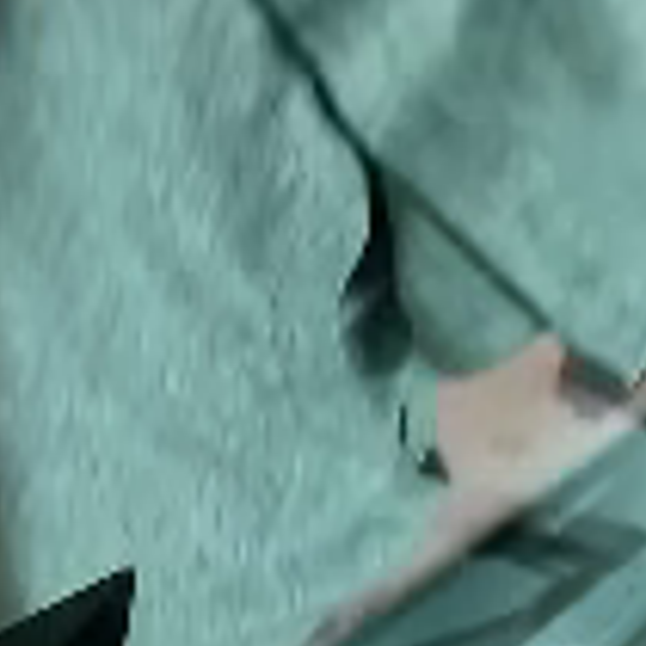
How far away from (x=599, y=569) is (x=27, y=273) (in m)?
0.292

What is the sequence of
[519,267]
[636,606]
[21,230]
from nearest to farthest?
[21,230], [519,267], [636,606]

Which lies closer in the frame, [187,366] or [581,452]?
[187,366]

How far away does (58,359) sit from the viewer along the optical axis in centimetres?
28.1

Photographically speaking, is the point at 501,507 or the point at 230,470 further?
the point at 501,507

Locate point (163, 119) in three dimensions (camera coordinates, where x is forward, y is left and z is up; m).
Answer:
(0.278, 0.029, 0.038)

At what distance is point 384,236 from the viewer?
0.347 m

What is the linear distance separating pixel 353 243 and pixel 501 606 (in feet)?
0.600

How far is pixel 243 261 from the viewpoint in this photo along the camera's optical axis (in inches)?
12.13

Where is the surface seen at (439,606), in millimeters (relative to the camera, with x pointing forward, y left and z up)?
(445, -35, -86)

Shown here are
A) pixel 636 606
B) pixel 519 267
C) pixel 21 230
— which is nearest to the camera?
pixel 21 230

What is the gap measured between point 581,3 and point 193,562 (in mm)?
158

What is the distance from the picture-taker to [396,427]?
1.232ft

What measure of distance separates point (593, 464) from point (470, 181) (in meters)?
0.169

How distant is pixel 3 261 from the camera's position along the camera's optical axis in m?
0.265

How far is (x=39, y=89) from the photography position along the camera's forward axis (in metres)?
0.256

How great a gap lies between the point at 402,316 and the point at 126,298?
0.095 m

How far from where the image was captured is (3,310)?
26.9 centimetres

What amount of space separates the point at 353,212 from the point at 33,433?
0.087 metres

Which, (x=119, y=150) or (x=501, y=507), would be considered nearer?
(x=119, y=150)

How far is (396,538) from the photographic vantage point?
0.398 meters

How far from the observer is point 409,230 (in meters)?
0.343

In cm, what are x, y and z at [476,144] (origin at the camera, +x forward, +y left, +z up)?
(34.2, -3.6, 4.1)
